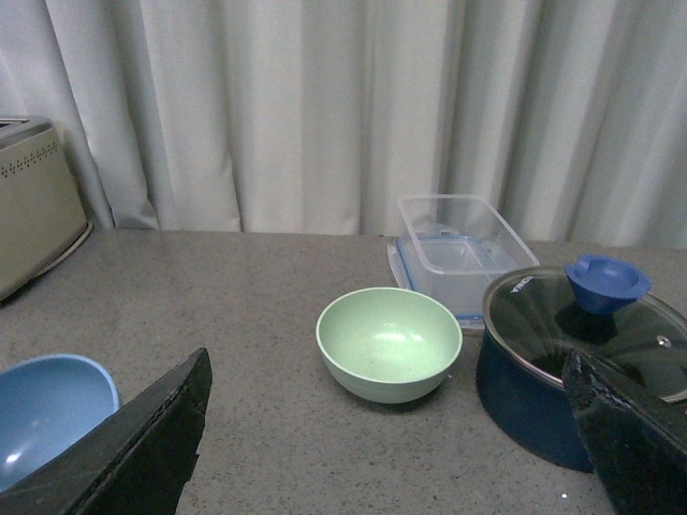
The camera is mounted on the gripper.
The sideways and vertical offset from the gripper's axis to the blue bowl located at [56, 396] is 0.240 meters to the left and 0.193 meters down.
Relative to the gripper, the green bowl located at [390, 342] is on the right.
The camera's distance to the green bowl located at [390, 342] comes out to 0.450 meters.
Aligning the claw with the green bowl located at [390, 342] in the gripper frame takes 0.039 meters to the right and 0.228 meters down.
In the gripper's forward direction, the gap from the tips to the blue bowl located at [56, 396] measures 0.164 meters.
